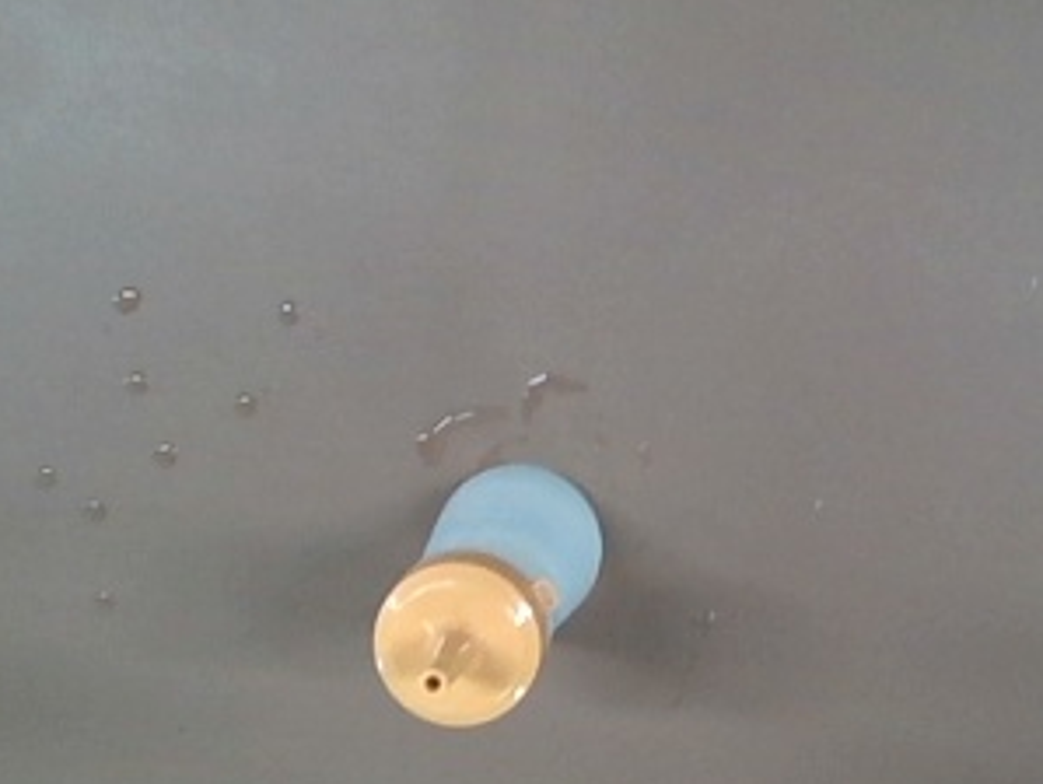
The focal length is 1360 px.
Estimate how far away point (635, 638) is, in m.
0.58
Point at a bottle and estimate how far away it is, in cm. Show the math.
Pixel: (435, 638)
Edge pixels: (425, 556), (552, 636)
Size in the image = sqrt((552 - 425)**2 + (636 - 556)**2) = 150 px
Real size ~ 4.7 cm
Distance from the camera = focal length * real size / size in the image = 1360 * 4.7 / 150 = 42.6 cm
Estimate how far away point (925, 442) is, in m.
0.57
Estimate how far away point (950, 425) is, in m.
0.57
